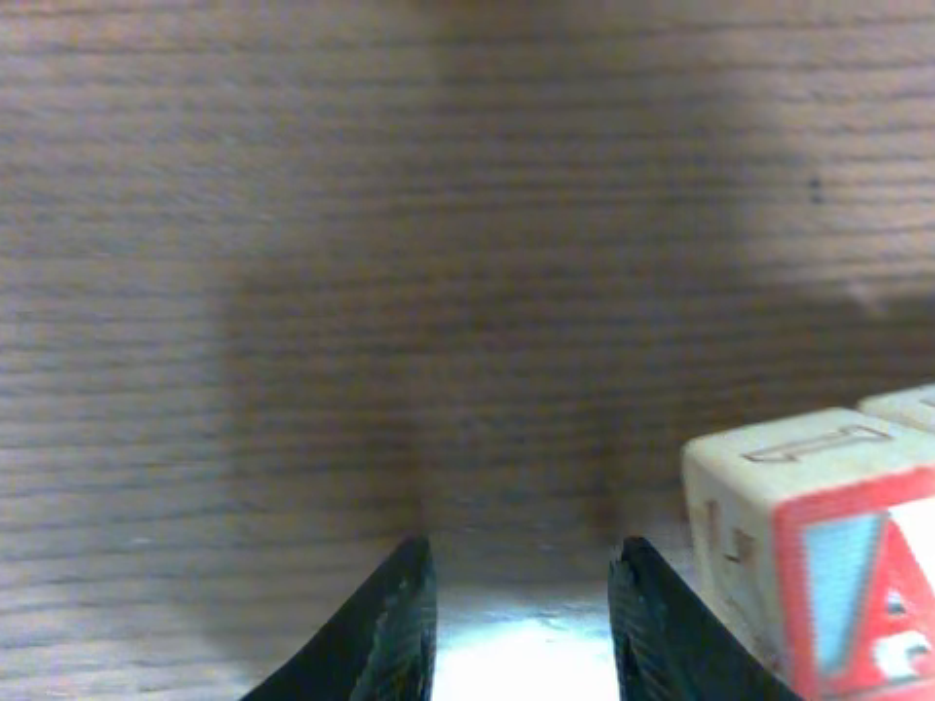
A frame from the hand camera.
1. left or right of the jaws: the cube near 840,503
Right
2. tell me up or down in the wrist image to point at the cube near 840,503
Up
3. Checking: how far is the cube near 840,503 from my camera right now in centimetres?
6.9 cm
